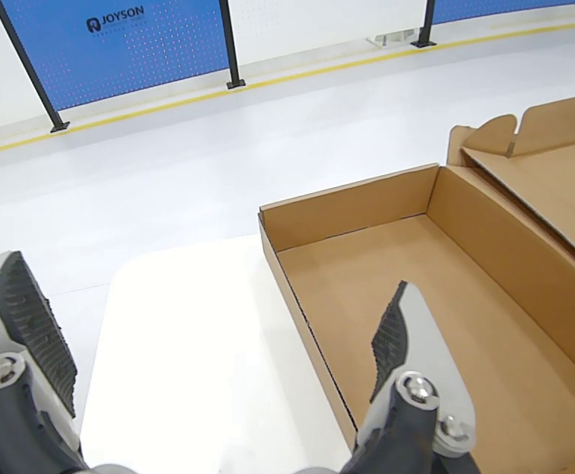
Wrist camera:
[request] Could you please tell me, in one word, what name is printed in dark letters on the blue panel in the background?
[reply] Joyson
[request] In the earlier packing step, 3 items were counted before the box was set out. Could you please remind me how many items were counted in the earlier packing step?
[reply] 3 items
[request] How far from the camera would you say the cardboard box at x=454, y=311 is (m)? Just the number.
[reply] 0.37
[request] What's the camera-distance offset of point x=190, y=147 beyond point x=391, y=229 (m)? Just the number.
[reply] 1.58
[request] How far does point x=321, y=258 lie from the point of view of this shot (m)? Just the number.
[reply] 0.43
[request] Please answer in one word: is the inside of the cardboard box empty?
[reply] Yes
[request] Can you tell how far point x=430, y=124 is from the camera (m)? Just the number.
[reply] 2.01
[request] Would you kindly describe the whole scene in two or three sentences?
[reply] An open, empty cardboard box rests on a white surface, with the two gripper fingers reaching in from the bottom of the view. Behind it is a pale, shiny floor with a yellow line running along it. Blue and white panels with black posts stand at the back.
